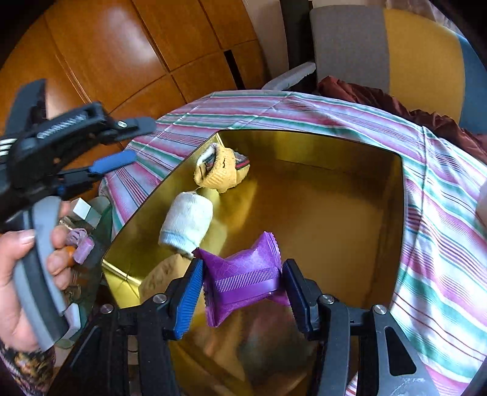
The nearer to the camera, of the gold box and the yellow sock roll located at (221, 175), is the gold box.
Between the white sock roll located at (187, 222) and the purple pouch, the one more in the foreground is the purple pouch.
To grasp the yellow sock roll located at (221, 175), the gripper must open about 6.4 cm.
